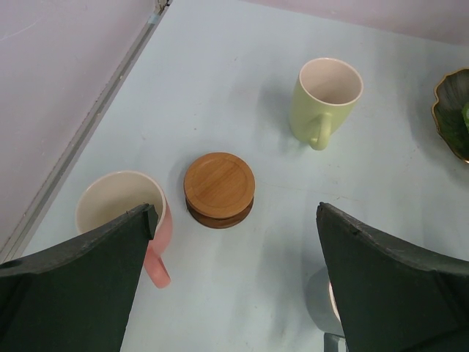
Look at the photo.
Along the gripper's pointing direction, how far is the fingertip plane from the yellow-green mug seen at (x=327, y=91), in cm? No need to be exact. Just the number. 27
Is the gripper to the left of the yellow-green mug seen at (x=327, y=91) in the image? Yes
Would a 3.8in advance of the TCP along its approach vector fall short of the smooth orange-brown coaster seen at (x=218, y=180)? Yes
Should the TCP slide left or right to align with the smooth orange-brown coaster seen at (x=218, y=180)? left
